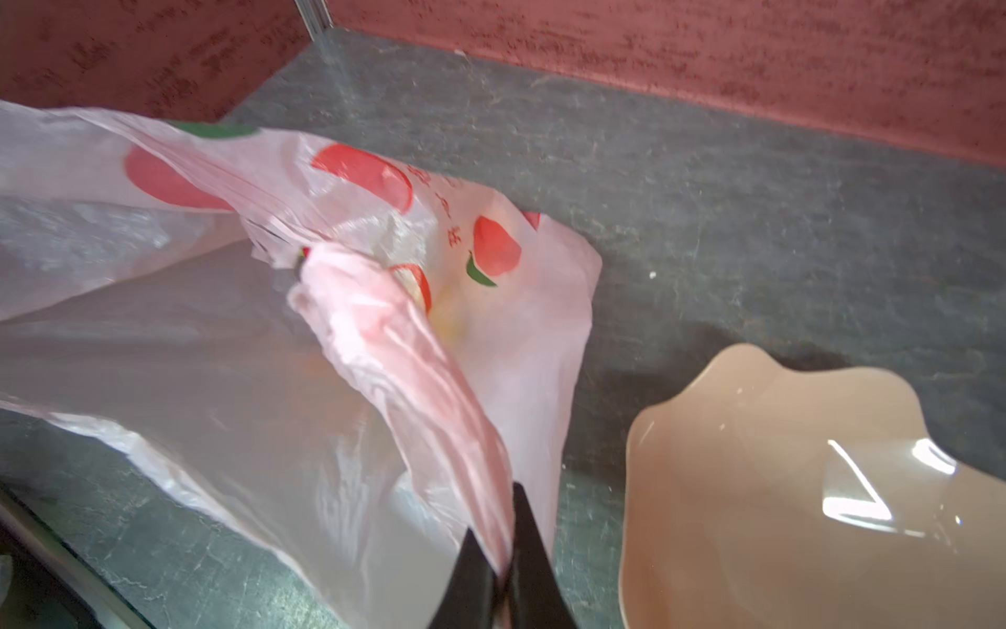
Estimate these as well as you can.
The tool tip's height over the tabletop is eight inches.
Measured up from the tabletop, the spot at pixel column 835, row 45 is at three inches.
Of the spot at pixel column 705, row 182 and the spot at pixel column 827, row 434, the spot at pixel column 827, row 434 is higher.
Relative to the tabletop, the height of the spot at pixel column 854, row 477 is one inch.
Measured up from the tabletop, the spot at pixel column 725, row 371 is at two inches.
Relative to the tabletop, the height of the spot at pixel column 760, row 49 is two inches.
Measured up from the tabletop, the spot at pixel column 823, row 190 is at zero inches.
